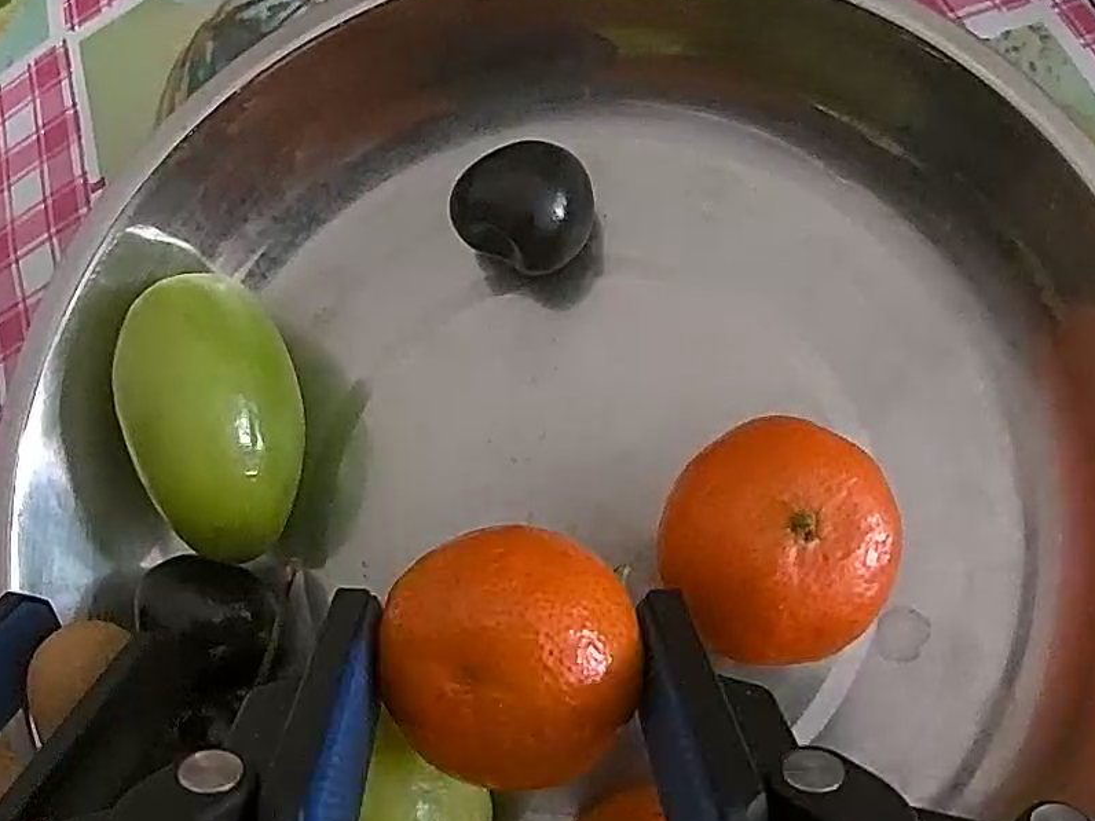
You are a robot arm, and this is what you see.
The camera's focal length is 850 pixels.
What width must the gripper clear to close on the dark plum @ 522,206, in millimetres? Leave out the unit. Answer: 27
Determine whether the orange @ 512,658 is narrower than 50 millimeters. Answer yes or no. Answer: Yes
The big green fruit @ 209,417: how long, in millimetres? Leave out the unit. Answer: 56
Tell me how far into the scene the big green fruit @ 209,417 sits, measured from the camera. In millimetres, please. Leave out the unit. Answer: 145
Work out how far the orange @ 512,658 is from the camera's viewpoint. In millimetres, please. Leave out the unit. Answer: 99
